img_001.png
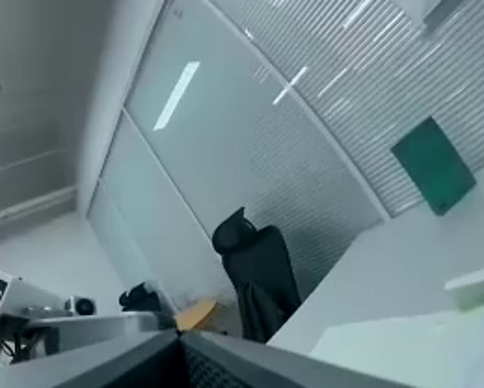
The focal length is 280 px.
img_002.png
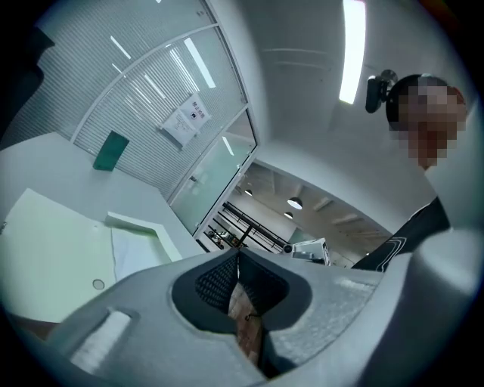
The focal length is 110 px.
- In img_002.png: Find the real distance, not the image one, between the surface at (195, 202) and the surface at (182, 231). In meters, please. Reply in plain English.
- The direct distance between the surface at (195, 202) and the surface at (182, 231) works out to 1.63 m.
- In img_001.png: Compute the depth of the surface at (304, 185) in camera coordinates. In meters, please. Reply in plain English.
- From the lens, the surface at (304, 185) is about 1.40 m away.
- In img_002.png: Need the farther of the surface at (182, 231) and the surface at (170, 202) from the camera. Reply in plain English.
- Seen from the camera, of the surface at (182, 231) and the surface at (170, 202) the further one is the surface at (170, 202).
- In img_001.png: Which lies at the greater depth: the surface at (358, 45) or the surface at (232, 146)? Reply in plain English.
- In terms of distance to the camera, between the surface at (358, 45) and the surface at (232, 146) the larger belongs to the surface at (232, 146).
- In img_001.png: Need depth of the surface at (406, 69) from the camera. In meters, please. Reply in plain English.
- The range from the camera to the surface at (406, 69) is 0.96 m.
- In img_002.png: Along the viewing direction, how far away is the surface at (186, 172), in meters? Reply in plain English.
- The camera is separated from the surface at (186, 172) by 1.30 m.
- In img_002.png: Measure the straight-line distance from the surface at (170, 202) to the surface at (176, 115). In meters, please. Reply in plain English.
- The vector from the surface at (170, 202) to the surface at (176, 115) has a length of 0.99 m.
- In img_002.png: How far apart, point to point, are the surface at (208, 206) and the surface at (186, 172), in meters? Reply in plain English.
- The surface at (208, 206) and the surface at (186, 172) sit about 0.97 m from each other.
